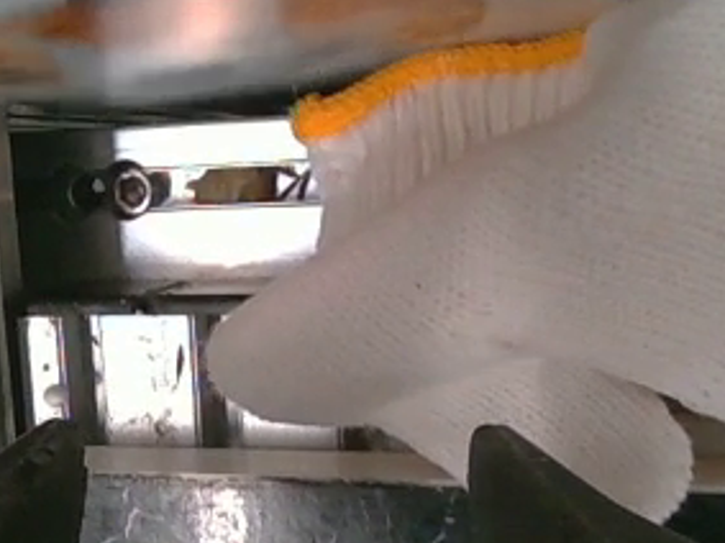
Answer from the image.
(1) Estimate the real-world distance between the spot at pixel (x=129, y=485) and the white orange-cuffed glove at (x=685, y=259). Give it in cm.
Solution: 10.6
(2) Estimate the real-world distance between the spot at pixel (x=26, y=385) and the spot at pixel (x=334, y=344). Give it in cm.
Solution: 8.4
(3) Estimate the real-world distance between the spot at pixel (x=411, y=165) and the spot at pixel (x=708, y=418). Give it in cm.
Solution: 6.4
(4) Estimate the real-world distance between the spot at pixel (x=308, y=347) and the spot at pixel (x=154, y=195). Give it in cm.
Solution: 8.9
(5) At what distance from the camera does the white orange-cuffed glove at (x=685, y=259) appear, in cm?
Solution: 15.2
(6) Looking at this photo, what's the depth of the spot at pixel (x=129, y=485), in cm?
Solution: 18.6
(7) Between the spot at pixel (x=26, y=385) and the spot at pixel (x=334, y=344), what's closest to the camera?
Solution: spot at pixel (x=334, y=344)
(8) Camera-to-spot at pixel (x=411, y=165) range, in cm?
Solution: 17.2
